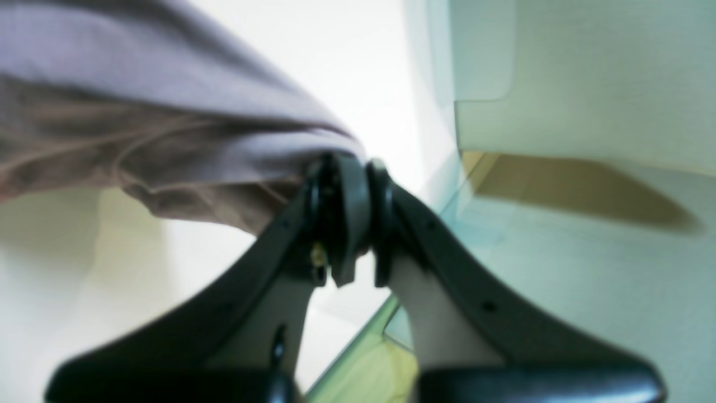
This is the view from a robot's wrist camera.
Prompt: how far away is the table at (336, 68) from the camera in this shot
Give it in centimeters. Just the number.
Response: 34.6

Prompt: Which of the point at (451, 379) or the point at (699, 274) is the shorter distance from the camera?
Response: point at (451, 379)

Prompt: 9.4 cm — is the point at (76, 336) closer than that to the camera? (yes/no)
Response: no

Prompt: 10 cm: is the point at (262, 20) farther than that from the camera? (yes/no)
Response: yes

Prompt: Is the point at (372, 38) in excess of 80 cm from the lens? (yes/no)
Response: no

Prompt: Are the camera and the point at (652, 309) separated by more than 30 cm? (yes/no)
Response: yes

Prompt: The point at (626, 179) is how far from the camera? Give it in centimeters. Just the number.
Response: 55.2

